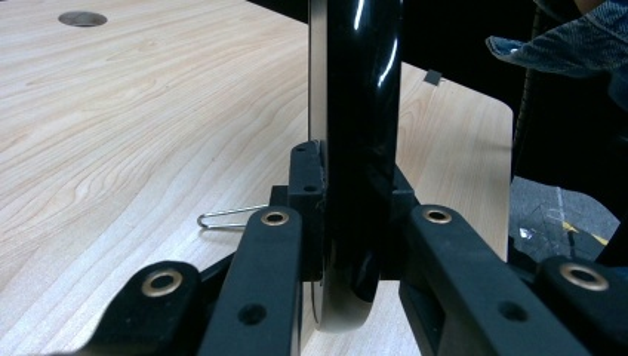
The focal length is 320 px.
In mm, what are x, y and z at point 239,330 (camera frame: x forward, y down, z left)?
(49, 23, 11)

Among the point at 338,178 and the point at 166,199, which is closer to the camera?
the point at 338,178

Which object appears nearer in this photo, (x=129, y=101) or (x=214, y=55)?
(x=129, y=101)

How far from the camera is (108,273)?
0.178 m

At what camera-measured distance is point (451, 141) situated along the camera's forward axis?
1.133 feet

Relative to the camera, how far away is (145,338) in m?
0.048

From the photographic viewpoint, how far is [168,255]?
19.2cm

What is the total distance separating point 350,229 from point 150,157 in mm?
220

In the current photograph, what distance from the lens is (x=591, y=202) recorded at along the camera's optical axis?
1.291 metres

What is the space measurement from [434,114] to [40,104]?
38.9 centimetres

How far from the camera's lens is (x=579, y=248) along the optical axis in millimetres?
1102

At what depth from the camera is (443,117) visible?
0.380m

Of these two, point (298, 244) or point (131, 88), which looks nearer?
point (298, 244)

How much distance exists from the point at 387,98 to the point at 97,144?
255mm

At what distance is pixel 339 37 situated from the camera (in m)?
0.063

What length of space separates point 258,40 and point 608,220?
149.1 centimetres

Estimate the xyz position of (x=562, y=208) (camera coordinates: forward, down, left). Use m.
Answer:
(1.237, 0.117, -0.963)

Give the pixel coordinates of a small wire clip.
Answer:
[228,217]
